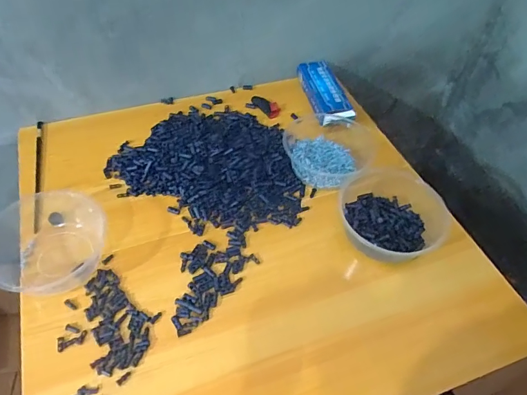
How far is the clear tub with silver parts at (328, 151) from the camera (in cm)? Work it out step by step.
Edges: (284, 148), (374, 148)
True size ≈ 14.2 cm
Size in the image = 374 − 284 = 90 px
Focal length ≈ 410 px
Depth = focal length × true size ÷ size in the image = 410 × 14.2 ÷ 90 = 64.7 cm
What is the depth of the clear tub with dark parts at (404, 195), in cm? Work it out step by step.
Edges: (340, 214), (451, 215)
True size ≈ 15.5 cm
Size in the image = √((451 − 340)² + (215 − 214)²) = 111 px
Depth = focal length × true size ÷ size in the image = 410 × 15.5 ÷ 111 = 57.3 cm
